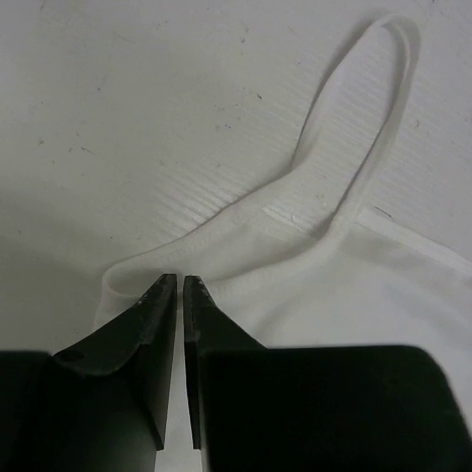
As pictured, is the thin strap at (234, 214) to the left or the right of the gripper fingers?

Right

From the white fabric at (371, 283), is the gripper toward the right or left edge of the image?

Left

